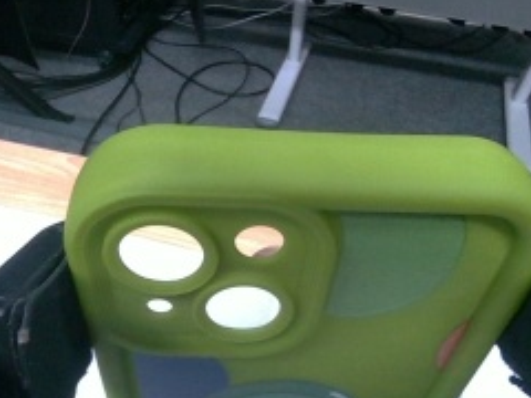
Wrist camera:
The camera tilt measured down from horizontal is 47°.
